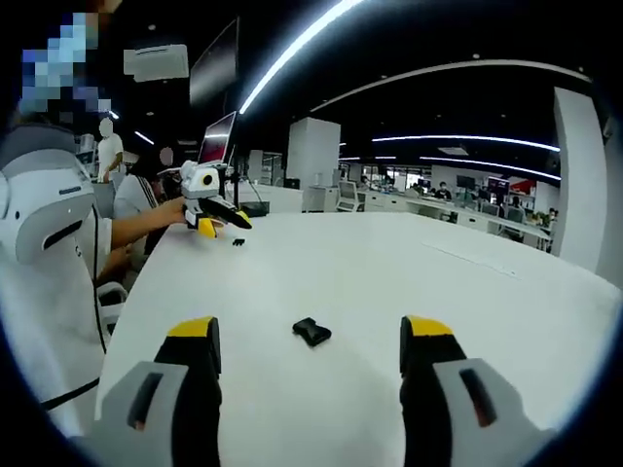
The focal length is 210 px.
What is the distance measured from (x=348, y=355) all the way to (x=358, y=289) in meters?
0.129

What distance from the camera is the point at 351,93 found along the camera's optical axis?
10.898 feet

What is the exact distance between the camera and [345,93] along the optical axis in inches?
133.16

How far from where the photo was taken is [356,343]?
161 millimetres

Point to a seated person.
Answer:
(131,199)

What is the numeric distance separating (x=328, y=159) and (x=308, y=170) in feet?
2.081

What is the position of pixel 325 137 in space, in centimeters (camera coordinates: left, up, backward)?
(-36.6, 249.4, -481.8)

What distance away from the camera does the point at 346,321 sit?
7.68 inches

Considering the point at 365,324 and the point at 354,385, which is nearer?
the point at 354,385

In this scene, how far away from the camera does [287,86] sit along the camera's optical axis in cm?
333.6

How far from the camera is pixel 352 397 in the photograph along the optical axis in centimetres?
10.4

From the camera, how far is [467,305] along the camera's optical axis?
0.730 feet

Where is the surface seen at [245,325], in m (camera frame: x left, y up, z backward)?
(0.060, -0.083, -0.171)

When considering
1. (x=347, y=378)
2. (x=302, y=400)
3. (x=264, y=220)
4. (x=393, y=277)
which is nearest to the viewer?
(x=302, y=400)

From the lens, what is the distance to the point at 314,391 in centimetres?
10.9

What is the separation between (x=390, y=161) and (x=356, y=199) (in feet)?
9.437

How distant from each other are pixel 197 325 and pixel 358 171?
6.219 m

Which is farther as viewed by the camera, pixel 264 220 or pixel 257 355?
pixel 264 220
